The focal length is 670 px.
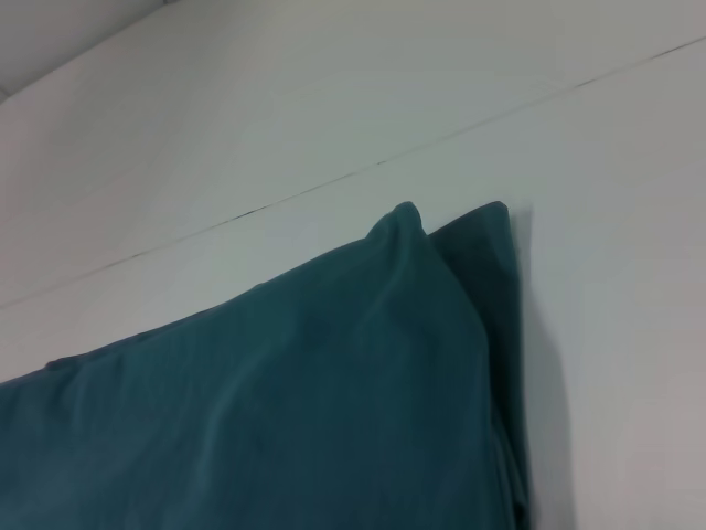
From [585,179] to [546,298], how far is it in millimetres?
75

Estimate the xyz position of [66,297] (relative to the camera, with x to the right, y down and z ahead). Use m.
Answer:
(-0.245, 0.025, 0.564)

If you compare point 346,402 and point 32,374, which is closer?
point 346,402

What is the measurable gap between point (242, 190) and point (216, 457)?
0.843 ft

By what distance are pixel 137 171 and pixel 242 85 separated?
0.134m

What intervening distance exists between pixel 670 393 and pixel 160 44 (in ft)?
2.730

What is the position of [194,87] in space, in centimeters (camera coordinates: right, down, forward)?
(-18.0, -19.6, 73.4)

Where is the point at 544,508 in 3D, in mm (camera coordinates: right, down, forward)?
(68, 88, 248)

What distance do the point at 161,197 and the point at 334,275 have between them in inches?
11.84

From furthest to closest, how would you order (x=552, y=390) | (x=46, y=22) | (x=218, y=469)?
(x=46, y=22) > (x=218, y=469) > (x=552, y=390)

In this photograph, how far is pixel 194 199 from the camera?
22.08 inches

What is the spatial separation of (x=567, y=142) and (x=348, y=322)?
157mm

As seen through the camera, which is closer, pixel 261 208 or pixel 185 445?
pixel 185 445

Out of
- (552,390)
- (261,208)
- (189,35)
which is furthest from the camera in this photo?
(189,35)

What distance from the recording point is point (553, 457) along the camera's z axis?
25.7 cm

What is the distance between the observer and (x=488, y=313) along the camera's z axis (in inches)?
11.97

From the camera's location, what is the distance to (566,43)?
1.402 ft

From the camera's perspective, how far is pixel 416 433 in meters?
0.272

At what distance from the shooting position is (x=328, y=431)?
0.297 meters

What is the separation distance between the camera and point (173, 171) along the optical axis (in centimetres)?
61.8

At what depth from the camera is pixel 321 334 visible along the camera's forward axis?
333 millimetres

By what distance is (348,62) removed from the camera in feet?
1.893

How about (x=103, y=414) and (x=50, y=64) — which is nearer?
(x=103, y=414)
